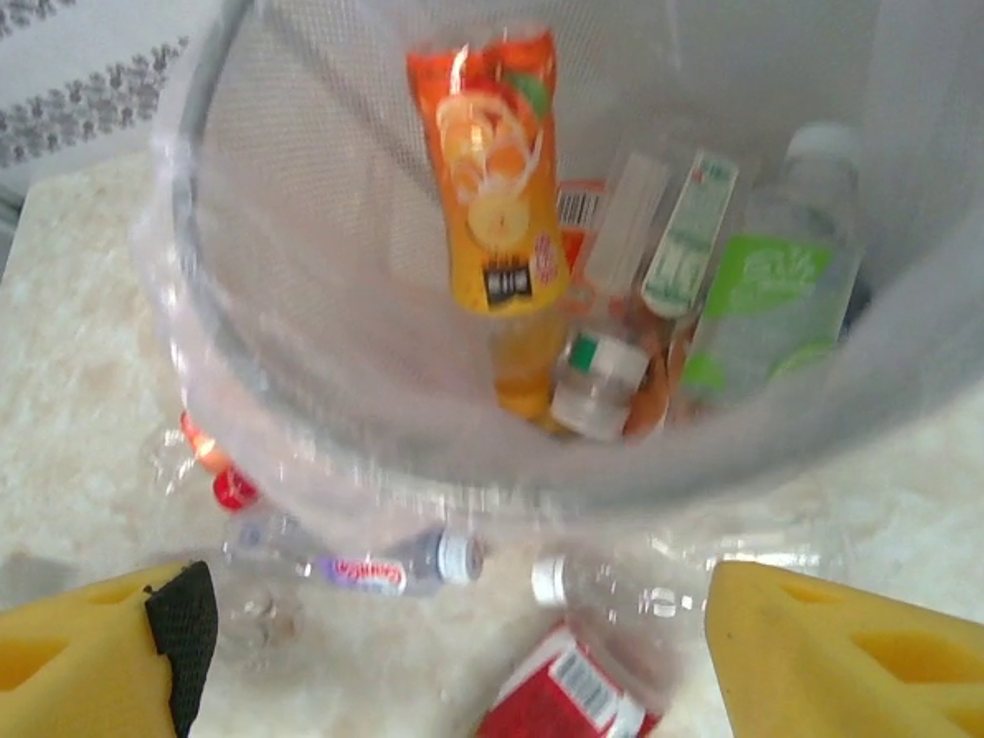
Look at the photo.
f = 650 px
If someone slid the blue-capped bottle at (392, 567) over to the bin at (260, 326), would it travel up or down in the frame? Up.
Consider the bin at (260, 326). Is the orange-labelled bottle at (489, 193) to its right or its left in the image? Right.
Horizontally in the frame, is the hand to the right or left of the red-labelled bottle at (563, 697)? Left.
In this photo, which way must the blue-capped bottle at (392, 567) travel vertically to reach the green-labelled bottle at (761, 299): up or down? Up.
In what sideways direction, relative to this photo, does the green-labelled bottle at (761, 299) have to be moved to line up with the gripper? Left.
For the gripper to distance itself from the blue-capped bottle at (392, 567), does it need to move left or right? Right.
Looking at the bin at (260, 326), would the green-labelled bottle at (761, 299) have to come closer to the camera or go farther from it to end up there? Closer.
